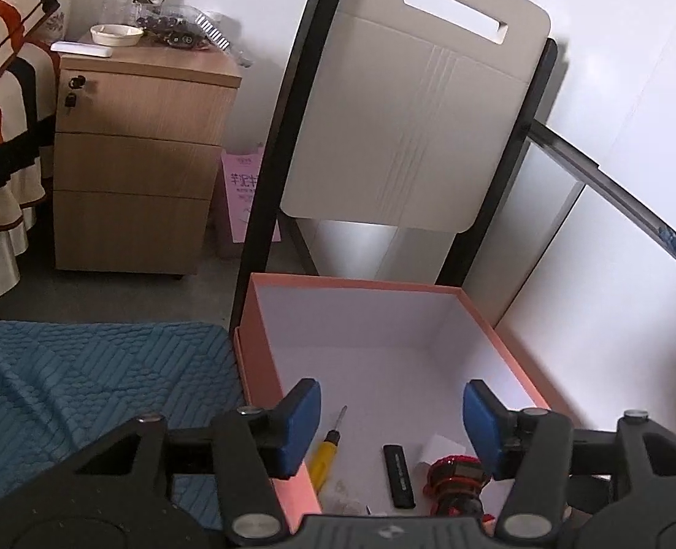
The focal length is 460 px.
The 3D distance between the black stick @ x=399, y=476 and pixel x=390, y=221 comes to 31.9 cm.
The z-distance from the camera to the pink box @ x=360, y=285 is 60.3 cm.
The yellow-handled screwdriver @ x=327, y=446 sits 48.3 cm from the camera.
